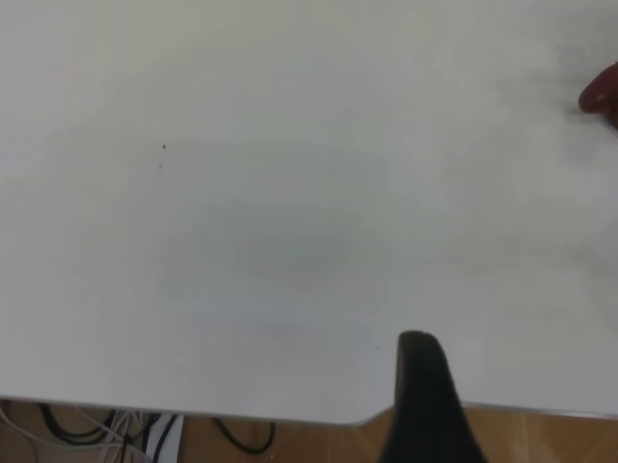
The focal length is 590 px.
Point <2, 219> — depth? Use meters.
0.508 meters
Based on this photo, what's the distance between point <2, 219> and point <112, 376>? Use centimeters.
17.3 centimeters
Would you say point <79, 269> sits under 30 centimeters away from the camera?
no
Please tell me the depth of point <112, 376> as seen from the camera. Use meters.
0.455 meters
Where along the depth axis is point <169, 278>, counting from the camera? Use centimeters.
49.1 centimeters
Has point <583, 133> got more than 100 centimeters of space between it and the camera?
no
